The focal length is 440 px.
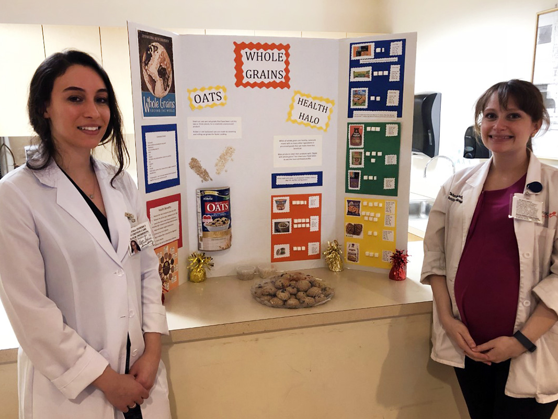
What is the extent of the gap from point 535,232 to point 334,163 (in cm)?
84

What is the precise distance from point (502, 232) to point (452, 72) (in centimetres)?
239

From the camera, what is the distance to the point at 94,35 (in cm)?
348

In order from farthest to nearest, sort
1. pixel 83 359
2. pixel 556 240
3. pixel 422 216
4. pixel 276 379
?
1. pixel 422 216
2. pixel 276 379
3. pixel 556 240
4. pixel 83 359

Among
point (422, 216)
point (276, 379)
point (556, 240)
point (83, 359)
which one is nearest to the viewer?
point (83, 359)

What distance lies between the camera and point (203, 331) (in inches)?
56.7

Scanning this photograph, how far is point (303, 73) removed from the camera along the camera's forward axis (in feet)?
5.96

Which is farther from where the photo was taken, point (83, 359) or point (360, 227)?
point (360, 227)

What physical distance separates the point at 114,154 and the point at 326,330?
925 mm

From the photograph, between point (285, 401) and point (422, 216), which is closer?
point (285, 401)

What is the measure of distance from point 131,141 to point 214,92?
8.45 feet

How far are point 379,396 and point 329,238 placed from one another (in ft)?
2.20

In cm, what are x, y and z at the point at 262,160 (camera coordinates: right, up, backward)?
(-7, 20, -184)

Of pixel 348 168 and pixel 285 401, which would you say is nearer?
pixel 285 401

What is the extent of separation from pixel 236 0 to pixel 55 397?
3.53 m

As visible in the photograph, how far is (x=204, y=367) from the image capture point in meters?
1.48

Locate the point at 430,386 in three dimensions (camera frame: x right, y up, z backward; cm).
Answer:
(58, -68, -171)

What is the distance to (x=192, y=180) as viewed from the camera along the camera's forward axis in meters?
1.79

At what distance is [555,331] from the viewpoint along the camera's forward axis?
130 centimetres

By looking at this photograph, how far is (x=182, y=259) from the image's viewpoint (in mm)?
1807

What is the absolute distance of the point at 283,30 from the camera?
3.96 m

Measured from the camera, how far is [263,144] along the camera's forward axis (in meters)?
1.83

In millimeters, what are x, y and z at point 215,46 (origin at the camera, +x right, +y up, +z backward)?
(-249, 633, -1720)
